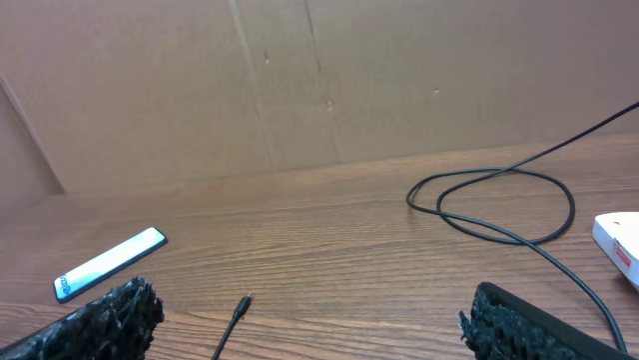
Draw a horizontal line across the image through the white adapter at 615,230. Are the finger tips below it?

yes

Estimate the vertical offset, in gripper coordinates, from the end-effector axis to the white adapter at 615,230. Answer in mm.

90 mm down

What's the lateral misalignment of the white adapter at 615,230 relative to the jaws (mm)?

265 mm right

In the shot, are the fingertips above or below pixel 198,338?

above

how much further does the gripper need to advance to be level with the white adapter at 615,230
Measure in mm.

~171 mm

